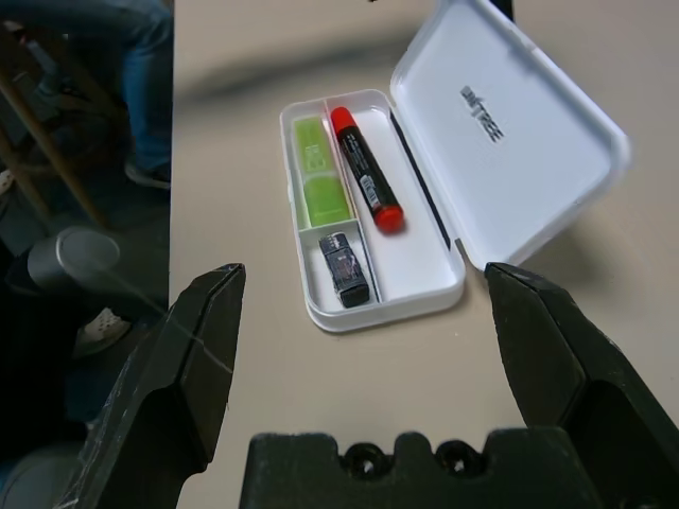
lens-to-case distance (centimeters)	23
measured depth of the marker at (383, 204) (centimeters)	25
